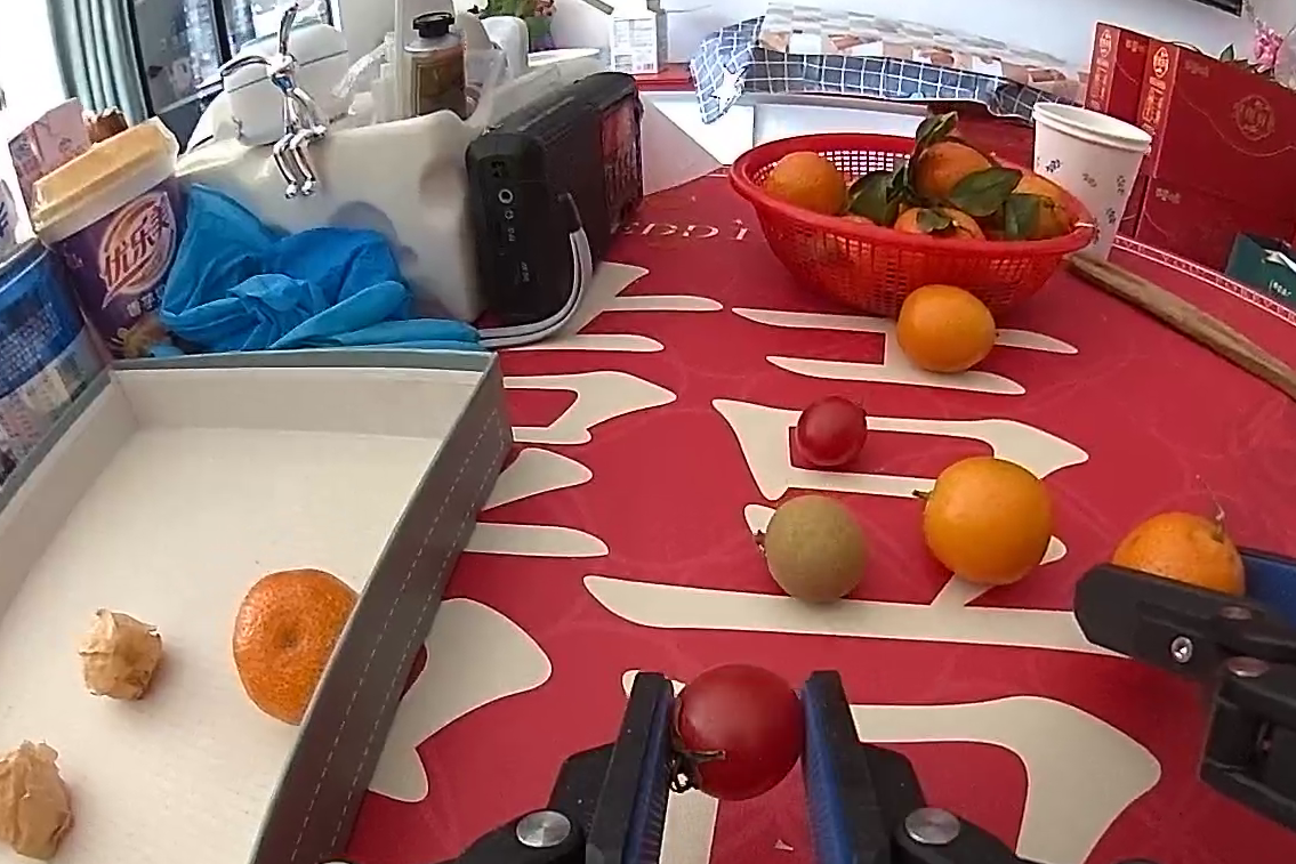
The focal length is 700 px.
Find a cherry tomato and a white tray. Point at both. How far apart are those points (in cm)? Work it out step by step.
Cherry tomato: at (734, 716), depth ≈ 10.6 cm
White tray: at (194, 478), depth ≈ 20.9 cm
Offset across the image ≈ 21.0 cm
Depth offset = 20.9 − 10.6 = 10.3 cm
Total distance = √(offset across the image² + depth offset²) = √(21.0² + 10.3²) = 23.4 cm
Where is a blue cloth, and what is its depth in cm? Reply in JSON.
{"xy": [246, 288], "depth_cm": 22.1}
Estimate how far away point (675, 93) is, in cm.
135.5
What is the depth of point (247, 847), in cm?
12.2
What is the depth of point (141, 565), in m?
0.179
